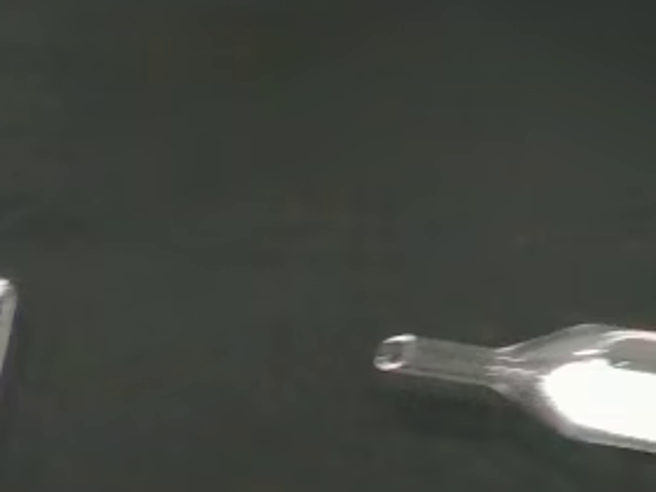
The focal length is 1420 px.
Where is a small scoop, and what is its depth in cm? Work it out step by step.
Pixel: (573, 383)
Edges: (553, 430), (568, 326)
Size in pixels = √((568 - 553)² + (430 - 326)²) = 105 px
True size ≈ 3.2 cm
Depth = focal length · true size / size in pixels = 1420 · 3.2 / 105 = 43.3 cm
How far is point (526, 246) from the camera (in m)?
0.47
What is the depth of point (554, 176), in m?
0.49
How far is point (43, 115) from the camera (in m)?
0.50
